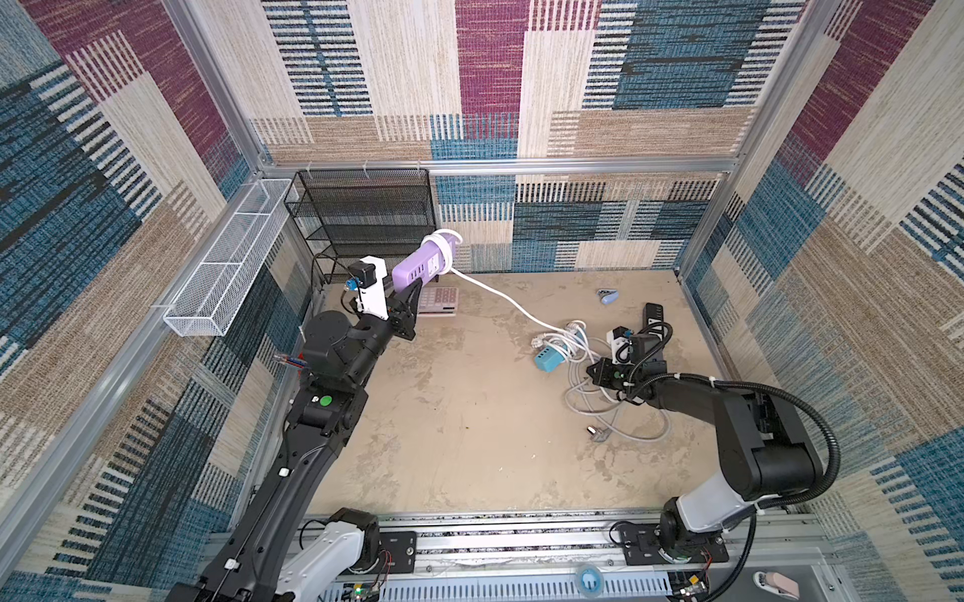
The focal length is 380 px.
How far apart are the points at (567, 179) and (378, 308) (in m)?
0.682
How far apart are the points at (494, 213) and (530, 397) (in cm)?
52.7
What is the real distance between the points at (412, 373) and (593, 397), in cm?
47.1
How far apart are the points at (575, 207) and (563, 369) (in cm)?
46.2
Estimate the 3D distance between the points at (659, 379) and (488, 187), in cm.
65.1
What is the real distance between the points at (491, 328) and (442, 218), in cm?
35.1
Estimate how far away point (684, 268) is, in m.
1.232
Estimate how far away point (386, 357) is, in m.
1.033
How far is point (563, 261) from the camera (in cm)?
124.5
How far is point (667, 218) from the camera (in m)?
1.120
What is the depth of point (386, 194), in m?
1.046
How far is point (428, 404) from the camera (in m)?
0.957
